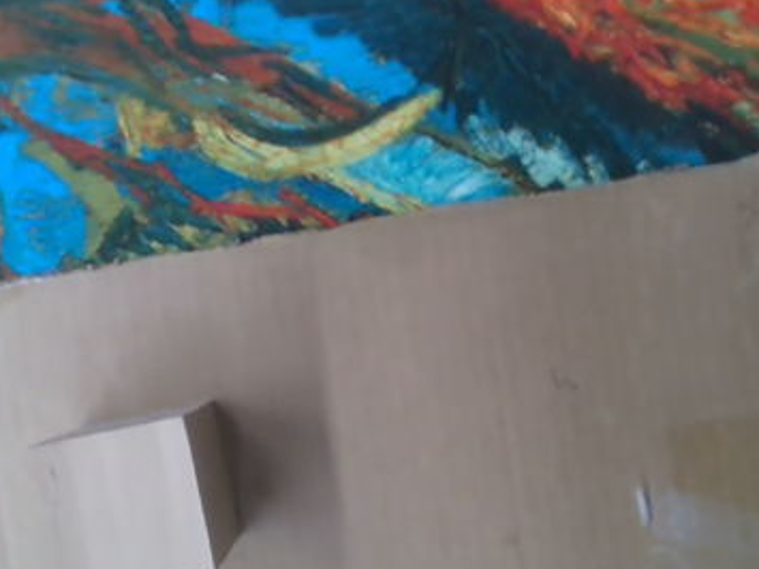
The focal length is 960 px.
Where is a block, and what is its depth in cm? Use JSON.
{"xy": [146, 510], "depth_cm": 35.4}
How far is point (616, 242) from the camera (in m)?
0.407
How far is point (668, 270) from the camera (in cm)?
40.7
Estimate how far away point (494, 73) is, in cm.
41.0
